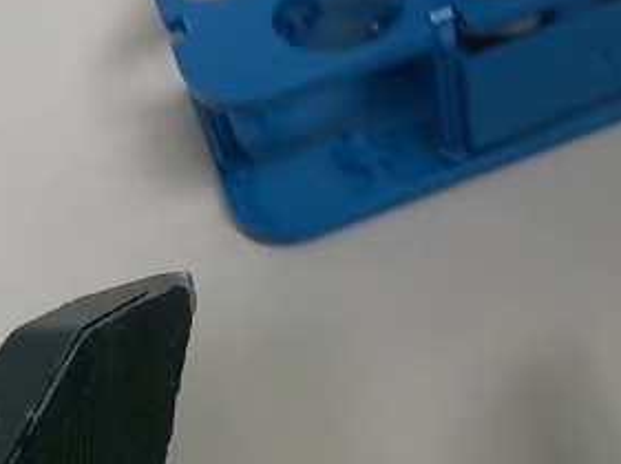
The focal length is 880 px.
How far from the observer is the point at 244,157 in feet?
0.694

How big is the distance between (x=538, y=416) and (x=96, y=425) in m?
0.101

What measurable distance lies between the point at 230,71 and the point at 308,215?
0.039 meters

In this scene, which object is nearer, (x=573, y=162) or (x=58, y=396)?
(x=58, y=396)

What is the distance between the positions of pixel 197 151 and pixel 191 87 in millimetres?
50

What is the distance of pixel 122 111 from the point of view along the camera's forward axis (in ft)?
0.786

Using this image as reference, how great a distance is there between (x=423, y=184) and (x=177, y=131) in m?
0.069

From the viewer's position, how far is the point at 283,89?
0.561 feet

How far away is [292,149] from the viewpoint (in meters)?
0.210

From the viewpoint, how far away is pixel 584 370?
0.528 feet

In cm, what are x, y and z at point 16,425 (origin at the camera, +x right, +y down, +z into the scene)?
(-2.2, 1.5, 6.9)

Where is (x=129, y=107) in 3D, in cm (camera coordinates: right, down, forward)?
(-4.8, -3.3, 24.0)

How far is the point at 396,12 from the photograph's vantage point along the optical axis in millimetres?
180

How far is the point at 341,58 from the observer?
0.174 m

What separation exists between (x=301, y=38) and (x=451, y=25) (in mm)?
32

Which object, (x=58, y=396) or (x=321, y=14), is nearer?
(x=58, y=396)

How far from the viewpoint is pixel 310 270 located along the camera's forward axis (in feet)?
0.631

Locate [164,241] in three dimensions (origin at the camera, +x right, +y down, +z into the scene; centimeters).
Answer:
(-3.3, 0.2, 20.6)

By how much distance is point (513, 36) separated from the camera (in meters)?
0.183

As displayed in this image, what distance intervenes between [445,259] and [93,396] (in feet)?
0.390
